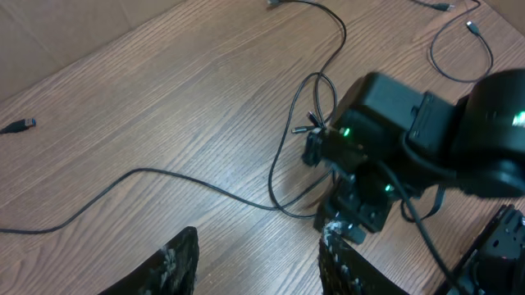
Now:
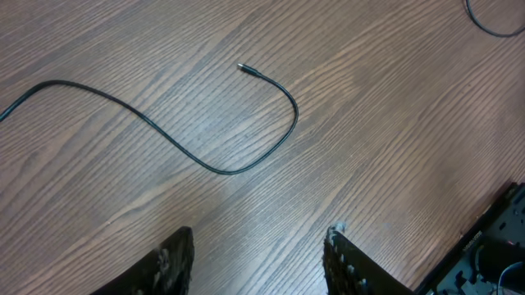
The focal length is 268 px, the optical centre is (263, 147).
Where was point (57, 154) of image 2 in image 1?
[124, 198]
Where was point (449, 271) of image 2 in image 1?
[452, 287]
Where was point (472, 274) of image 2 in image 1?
[473, 289]
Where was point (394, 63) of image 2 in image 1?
hidden
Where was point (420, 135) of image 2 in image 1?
hidden
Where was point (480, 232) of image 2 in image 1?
[476, 250]
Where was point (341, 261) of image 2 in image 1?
on the gripper
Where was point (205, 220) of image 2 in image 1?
[234, 246]
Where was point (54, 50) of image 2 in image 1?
[124, 124]
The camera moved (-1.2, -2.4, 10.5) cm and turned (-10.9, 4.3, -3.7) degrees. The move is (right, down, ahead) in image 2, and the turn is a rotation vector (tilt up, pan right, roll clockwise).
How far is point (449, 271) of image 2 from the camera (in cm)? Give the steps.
Same point in image 1: (452, 287)
Lens distortion: small
With the camera's turn undone = (452, 287) rotated by (10.9, -4.3, 3.7) degrees = (404, 232)
Shift in x = 404 − 449 = -45 px
Pixels from centre = 404 − 263 = 141 px
Depth = (focal length × move right − pixels from centre × move ahead) ÷ shift = (268 × (-1.2) − 141 × 10.5) ÷ (-45) = (-321.6 − 1480.5) ÷ (-45) = -1802.1 ÷ (-45) = 40.0 cm
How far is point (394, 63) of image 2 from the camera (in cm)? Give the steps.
Same point in image 1: hidden, so can't triangulate
Depth by eye ≈ 43.6 cm
